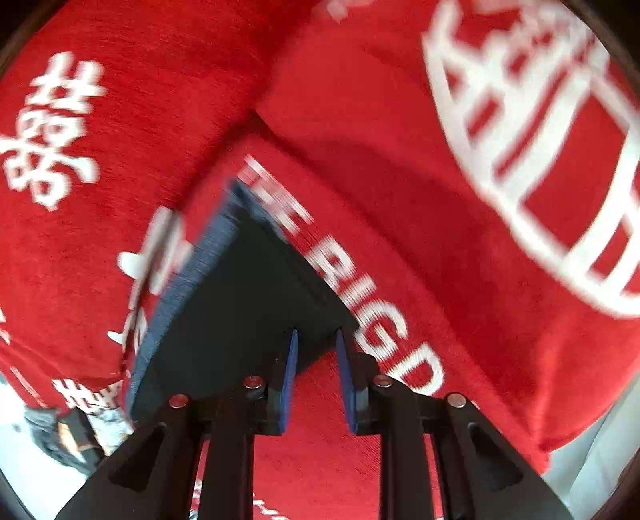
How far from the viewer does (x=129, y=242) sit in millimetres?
252

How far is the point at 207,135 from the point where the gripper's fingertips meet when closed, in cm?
23.3

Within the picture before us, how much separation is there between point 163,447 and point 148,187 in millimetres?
271

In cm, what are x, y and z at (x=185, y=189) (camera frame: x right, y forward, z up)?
(-14.7, 24.4, 9.8)

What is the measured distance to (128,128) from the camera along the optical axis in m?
0.17

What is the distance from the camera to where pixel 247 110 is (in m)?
0.22

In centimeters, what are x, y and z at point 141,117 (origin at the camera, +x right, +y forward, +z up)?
(-18.1, 17.1, 16.4)

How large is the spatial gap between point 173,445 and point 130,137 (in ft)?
0.92

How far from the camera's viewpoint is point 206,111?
199 mm

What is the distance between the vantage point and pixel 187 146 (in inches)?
8.43

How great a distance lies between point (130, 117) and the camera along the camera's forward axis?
0.16m

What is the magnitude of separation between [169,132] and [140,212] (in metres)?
0.10

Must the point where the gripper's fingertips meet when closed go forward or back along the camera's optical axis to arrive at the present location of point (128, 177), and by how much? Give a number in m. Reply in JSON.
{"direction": "forward", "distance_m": 0.075}

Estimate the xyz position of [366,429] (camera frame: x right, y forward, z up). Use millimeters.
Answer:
(16, 67, -49)

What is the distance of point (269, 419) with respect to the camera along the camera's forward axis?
6.6 cm

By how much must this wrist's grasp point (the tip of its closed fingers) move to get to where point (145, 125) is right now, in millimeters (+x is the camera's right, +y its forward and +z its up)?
(-178, 50, 192)

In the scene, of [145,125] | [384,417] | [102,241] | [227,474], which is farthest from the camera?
[102,241]

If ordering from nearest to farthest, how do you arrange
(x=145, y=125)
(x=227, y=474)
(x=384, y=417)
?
(x=227, y=474)
(x=384, y=417)
(x=145, y=125)

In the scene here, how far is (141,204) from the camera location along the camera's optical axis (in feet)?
0.75

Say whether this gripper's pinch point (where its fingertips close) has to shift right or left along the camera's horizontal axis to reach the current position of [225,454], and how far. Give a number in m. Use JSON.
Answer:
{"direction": "left", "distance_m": 0.023}

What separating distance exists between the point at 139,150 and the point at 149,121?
1.35 inches

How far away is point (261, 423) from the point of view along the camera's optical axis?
0.07 metres

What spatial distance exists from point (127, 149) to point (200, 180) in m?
0.10

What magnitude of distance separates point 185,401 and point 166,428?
0.045ft

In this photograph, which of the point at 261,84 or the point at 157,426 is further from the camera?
the point at 261,84

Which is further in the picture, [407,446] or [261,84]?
[261,84]

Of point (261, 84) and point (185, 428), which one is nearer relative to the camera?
point (185, 428)
